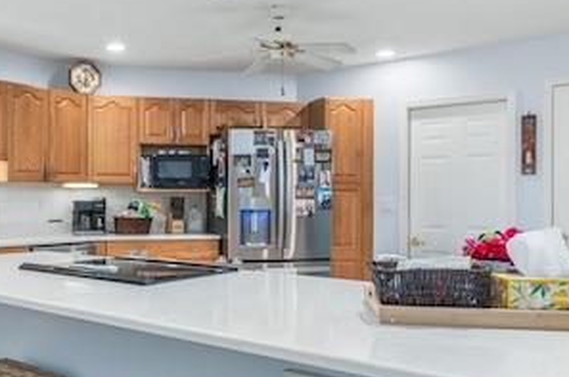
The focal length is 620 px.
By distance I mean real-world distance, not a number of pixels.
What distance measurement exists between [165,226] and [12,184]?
1555 millimetres

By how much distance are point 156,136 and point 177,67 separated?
2.43 feet

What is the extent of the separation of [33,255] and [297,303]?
64.2 inches

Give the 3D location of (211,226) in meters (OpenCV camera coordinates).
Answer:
(-0.72, 0.37, 5.97)

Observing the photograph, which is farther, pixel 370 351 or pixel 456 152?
pixel 456 152

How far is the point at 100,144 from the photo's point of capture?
533 cm

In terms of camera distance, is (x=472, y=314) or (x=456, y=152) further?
(x=456, y=152)

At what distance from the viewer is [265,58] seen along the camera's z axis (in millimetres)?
4120

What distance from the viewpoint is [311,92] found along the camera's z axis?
20.6 feet

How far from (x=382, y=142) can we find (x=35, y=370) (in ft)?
14.0

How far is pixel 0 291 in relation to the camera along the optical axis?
66.6 inches

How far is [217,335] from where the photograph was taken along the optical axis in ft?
4.07

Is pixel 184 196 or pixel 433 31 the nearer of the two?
pixel 433 31

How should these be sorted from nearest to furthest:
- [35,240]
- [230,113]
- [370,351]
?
1. [370,351]
2. [35,240]
3. [230,113]

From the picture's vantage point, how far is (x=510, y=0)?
4.06m

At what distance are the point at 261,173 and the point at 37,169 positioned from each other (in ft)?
6.14

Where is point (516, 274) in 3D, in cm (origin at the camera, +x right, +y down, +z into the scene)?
(50, 19, 146)

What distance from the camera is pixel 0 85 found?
4607 mm

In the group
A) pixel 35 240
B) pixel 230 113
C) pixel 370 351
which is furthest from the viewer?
pixel 230 113

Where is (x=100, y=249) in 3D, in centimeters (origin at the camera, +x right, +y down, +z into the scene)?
(-154, 51, 503)

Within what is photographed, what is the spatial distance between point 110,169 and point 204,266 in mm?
3397

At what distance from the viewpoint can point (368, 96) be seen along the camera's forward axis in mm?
5868

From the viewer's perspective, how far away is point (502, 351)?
1175 mm
